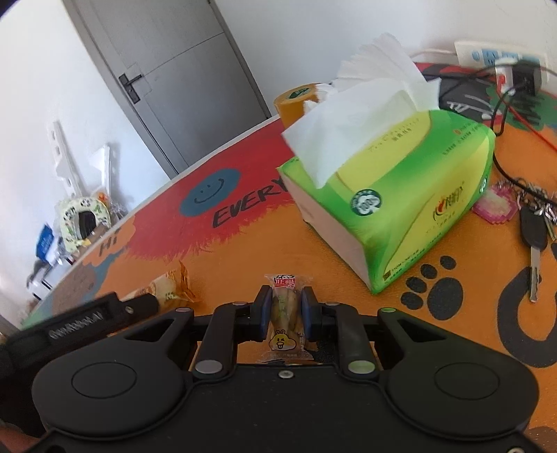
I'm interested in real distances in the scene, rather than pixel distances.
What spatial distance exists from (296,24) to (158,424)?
109.8 centimetres

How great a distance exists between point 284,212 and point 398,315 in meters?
0.167

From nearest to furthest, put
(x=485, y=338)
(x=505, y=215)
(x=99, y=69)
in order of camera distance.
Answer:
(x=485, y=338) → (x=505, y=215) → (x=99, y=69)

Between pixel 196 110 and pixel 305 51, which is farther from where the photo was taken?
pixel 196 110

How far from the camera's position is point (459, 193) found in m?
0.132

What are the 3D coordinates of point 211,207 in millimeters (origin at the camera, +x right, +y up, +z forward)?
(-87, 27, 297)

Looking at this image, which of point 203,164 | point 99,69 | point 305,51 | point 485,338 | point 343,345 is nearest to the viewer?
point 343,345

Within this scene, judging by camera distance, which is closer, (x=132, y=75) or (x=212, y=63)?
(x=132, y=75)

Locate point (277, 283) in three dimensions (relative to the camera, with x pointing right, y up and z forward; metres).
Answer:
(-0.004, -0.027, 0.132)

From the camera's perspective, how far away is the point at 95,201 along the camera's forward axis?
1236 millimetres

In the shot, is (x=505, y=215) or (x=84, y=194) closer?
(x=505, y=215)

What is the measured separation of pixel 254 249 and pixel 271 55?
1.281 metres

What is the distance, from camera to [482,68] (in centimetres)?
28.7

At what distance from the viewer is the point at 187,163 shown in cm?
169.2

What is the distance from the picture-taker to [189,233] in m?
0.280

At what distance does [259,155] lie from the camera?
13.45 inches

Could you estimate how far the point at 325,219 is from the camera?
0.148 metres

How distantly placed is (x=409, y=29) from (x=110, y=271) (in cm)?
75.8

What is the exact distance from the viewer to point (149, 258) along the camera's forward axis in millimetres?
281

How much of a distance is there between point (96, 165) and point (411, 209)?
185.2cm

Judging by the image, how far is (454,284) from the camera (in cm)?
13.2

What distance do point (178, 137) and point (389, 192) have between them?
1749mm

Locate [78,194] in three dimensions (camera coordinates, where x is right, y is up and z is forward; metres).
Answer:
(-1.365, 0.238, 1.302)
